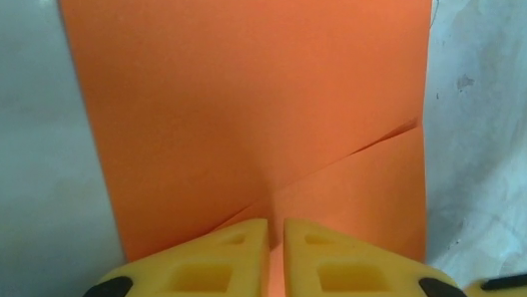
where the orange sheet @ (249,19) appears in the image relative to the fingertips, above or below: above
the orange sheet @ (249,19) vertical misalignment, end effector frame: 5.0 cm up
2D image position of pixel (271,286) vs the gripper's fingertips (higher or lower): lower
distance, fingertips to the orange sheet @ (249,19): 5.1 cm
